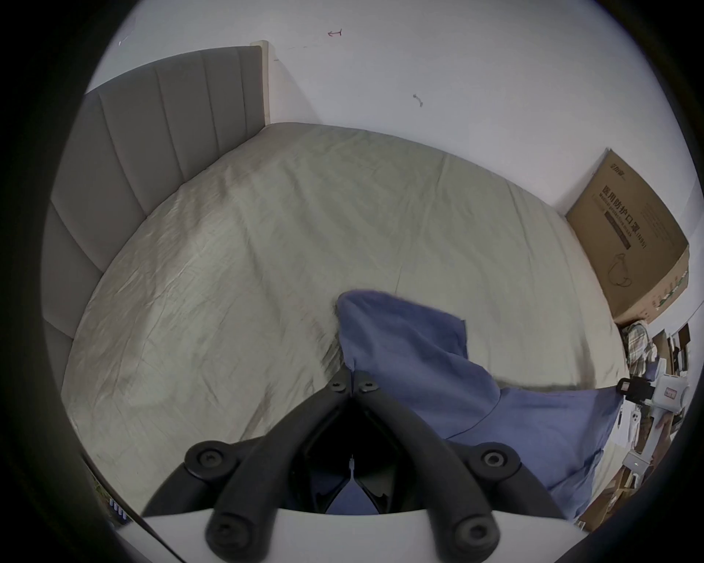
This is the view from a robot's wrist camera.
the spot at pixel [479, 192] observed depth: 48.7 cm
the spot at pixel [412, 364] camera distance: 20.9 cm
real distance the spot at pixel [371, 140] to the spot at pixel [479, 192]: 37.9 cm
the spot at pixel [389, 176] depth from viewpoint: 44.7 cm
